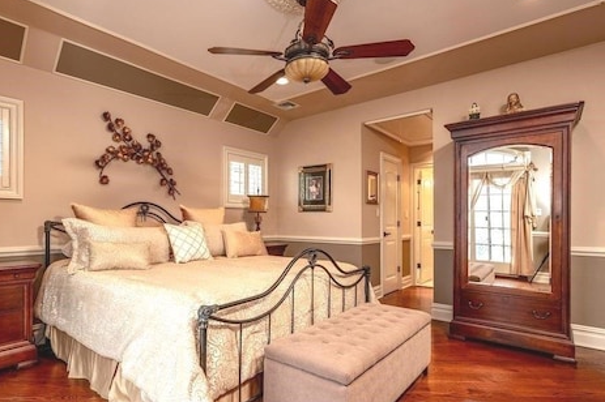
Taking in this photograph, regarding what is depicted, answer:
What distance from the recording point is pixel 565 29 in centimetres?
325

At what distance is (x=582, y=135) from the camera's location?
141 inches

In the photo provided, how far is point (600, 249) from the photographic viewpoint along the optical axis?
345 cm

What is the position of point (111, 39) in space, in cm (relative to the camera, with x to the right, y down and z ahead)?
(-168, -141, 292)

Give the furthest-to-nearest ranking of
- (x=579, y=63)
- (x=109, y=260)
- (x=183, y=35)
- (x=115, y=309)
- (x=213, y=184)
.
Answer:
(x=213, y=184) → (x=579, y=63) → (x=183, y=35) → (x=109, y=260) → (x=115, y=309)

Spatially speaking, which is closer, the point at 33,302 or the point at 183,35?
the point at 33,302

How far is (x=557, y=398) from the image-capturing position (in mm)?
2415

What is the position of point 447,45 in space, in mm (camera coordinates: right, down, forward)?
(1268, -1391, 3404)

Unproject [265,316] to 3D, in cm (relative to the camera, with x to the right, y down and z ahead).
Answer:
(-23, 69, 199)

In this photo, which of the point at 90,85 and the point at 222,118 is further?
the point at 222,118

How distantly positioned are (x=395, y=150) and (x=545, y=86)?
94.1 inches

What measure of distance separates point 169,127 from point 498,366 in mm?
4059

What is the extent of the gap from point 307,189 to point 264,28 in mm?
2699

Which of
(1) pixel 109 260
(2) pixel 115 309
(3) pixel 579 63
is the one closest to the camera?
(2) pixel 115 309

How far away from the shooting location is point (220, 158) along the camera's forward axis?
4685 mm

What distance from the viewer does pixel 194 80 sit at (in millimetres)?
3841

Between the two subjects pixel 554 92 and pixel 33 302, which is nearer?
pixel 33 302

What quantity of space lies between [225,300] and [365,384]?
0.82m

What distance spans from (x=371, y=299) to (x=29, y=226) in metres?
3.14

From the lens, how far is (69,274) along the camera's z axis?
238cm

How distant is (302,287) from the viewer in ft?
7.80

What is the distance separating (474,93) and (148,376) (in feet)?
13.5

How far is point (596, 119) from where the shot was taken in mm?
3531
